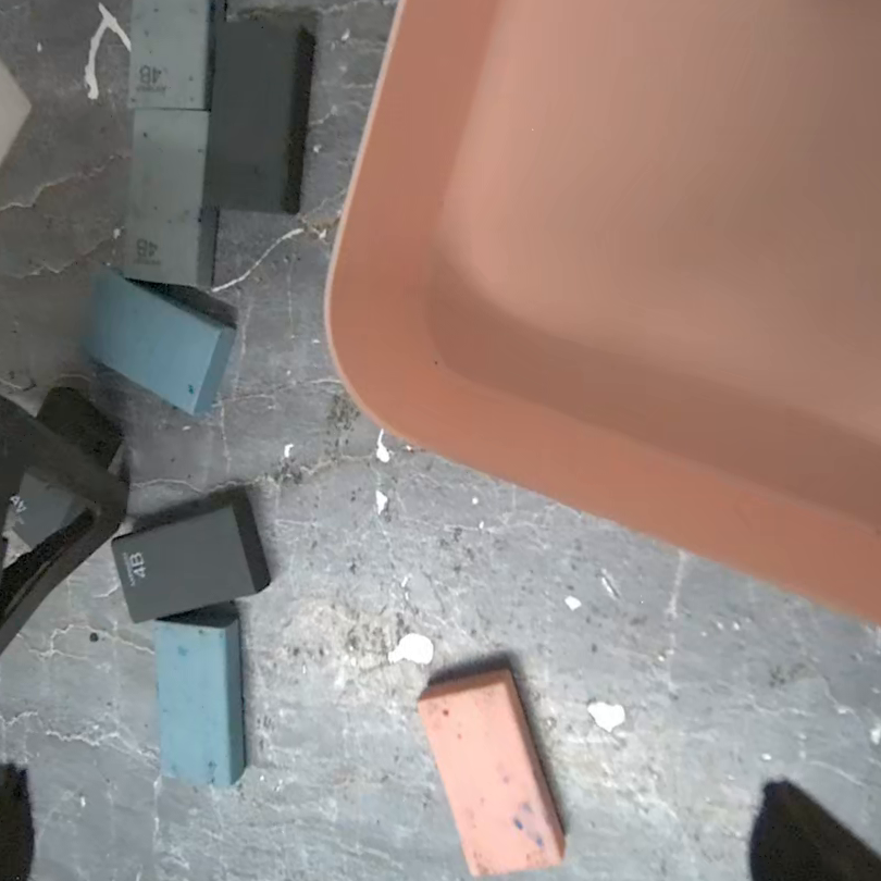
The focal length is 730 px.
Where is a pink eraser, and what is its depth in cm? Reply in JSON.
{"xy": [491, 767], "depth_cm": 18.6}
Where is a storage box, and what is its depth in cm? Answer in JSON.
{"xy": [692, 310], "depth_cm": 17.0}
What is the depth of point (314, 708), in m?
0.212
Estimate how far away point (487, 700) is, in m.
0.186
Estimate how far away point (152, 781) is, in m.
0.232
